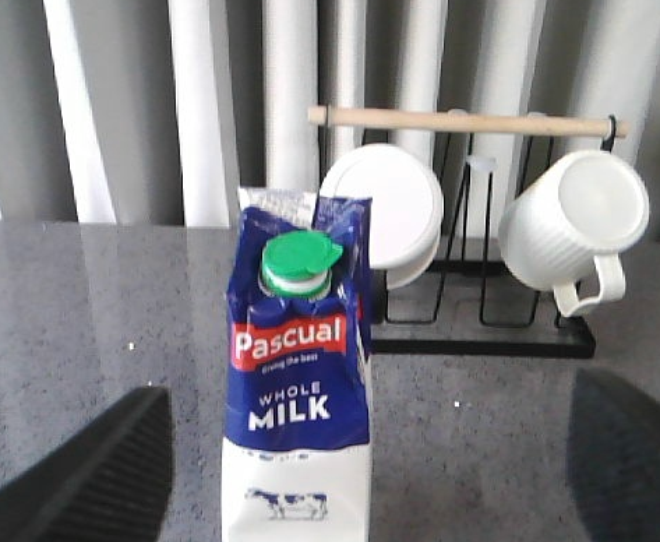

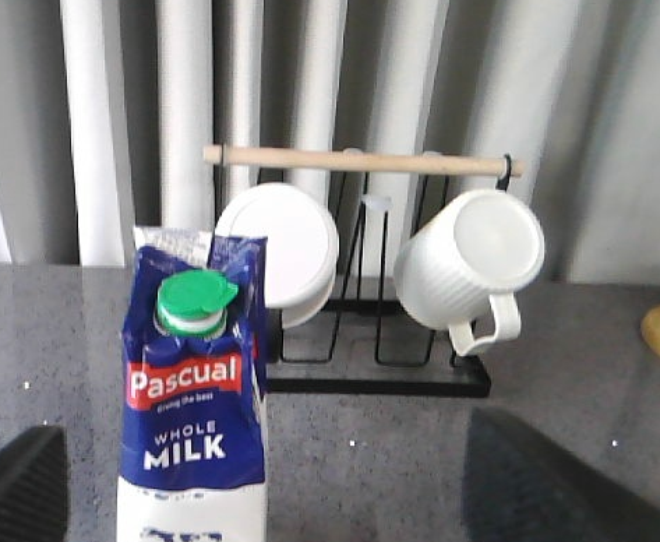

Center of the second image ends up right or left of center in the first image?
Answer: right
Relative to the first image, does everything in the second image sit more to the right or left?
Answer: left
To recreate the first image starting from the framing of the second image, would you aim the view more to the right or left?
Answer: left
